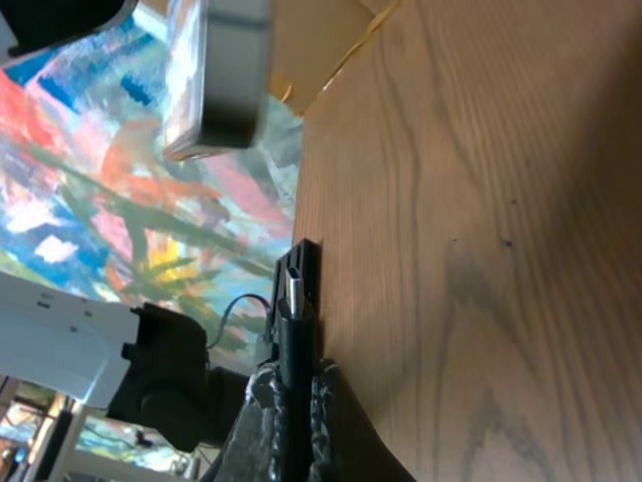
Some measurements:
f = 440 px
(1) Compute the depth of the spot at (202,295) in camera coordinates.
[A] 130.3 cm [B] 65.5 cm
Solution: A
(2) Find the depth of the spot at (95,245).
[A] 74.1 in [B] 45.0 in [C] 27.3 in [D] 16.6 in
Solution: B
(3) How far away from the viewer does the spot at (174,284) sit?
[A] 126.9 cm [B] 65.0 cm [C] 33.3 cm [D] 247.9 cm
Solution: A
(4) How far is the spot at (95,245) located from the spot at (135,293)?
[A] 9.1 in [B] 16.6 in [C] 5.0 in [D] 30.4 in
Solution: A
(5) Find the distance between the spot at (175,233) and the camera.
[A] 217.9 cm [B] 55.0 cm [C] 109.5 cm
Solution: C
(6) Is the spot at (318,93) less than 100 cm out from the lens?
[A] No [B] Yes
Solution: B
